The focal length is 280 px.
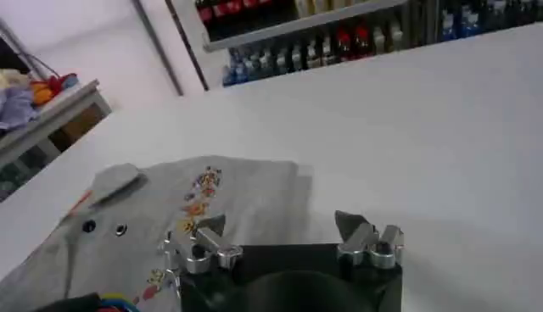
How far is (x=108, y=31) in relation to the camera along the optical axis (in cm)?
206.2

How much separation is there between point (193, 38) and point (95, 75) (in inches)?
40.26

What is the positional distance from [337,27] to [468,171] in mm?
1251

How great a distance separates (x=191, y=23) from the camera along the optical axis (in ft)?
6.218

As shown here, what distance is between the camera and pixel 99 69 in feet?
7.514

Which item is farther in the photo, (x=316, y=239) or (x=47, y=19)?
(x=47, y=19)

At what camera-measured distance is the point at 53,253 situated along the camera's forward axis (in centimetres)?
31.2

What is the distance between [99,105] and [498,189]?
1341mm

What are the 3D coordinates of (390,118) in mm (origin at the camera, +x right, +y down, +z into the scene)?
(145, -54, 349)

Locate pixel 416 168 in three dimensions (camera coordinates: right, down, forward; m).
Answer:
(0.139, 0.007, 0.274)

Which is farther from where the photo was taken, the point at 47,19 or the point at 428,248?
the point at 47,19

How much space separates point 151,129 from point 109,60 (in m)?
2.135

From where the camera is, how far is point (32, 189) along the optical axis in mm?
487

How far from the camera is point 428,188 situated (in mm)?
252

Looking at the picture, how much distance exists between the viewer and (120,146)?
0.522 meters

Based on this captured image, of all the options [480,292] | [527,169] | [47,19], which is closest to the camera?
[480,292]

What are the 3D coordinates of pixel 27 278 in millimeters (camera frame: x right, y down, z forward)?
(-262, 124, 295)

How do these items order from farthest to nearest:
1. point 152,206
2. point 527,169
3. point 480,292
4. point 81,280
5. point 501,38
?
point 501,38
point 152,206
point 81,280
point 527,169
point 480,292

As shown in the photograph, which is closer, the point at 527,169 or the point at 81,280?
the point at 527,169

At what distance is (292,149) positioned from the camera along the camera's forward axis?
357 mm

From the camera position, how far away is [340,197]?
0.273 m

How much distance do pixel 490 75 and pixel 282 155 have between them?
290 mm

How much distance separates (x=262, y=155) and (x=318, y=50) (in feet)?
3.515
